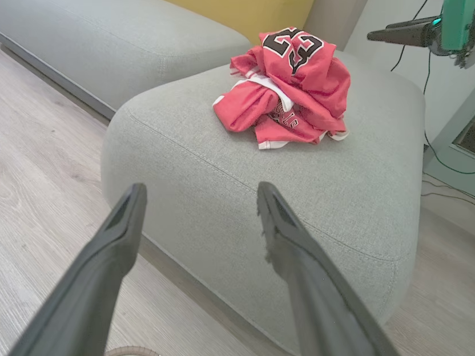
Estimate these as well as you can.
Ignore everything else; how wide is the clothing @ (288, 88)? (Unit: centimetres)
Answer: 19.7 centimetres
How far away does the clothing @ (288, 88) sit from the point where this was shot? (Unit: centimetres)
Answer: 43.1 centimetres
